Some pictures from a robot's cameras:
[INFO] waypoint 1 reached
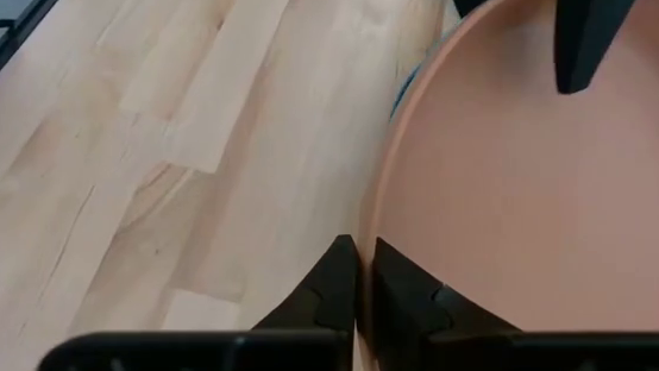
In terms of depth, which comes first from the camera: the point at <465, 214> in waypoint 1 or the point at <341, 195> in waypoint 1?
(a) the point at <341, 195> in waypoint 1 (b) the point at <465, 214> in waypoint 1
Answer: (b)
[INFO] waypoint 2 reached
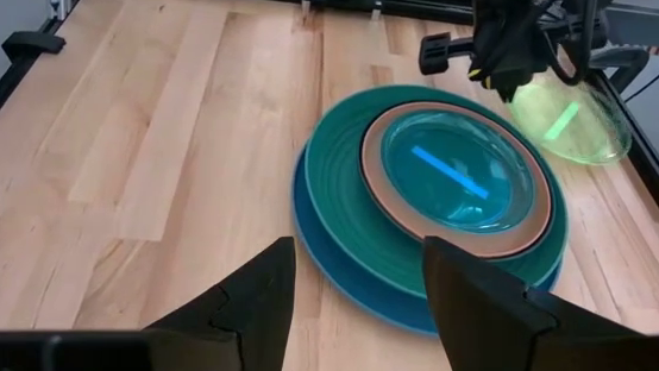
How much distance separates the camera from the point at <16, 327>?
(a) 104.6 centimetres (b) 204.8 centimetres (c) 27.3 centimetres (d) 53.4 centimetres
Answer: (c)
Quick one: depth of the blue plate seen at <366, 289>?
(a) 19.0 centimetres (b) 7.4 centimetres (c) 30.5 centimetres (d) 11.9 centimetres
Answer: (c)
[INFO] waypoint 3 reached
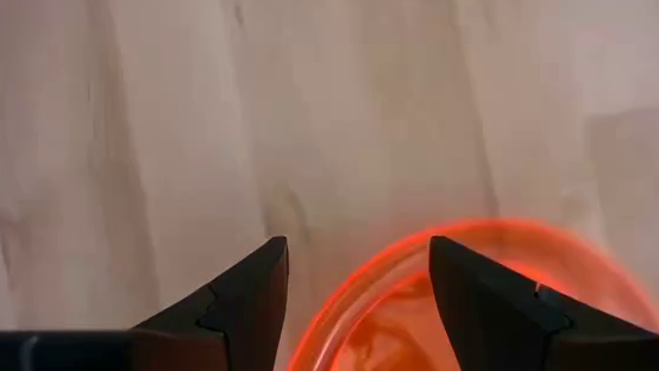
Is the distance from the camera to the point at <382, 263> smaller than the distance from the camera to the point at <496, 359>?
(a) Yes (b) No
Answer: (b)
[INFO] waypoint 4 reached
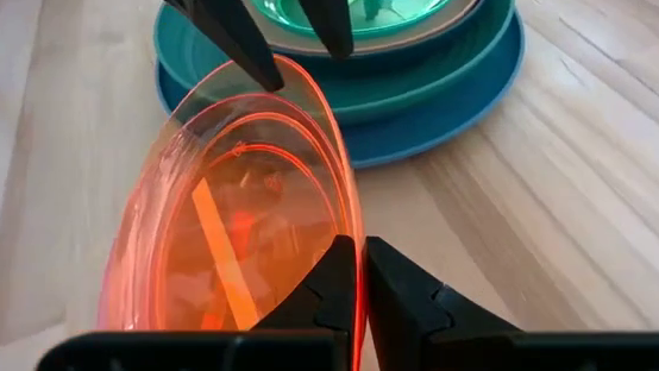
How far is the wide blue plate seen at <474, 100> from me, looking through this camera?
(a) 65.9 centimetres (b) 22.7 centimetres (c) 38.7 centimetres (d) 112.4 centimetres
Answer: (b)
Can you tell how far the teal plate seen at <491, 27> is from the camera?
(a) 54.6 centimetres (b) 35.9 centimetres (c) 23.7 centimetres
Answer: (c)
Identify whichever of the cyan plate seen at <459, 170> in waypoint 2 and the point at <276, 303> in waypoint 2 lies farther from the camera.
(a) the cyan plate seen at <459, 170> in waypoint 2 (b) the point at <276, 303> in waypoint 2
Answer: (a)
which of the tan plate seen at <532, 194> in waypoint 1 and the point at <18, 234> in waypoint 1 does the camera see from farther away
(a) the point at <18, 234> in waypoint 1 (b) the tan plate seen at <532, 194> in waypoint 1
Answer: (a)
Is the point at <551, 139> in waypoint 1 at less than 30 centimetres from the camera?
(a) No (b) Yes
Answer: (b)
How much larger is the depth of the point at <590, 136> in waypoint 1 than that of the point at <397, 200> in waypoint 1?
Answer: 2.7 centimetres
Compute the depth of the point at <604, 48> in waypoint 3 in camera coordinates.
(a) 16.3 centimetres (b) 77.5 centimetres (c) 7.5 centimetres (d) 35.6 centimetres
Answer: (a)
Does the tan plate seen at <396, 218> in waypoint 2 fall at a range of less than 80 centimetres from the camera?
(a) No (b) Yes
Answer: (b)
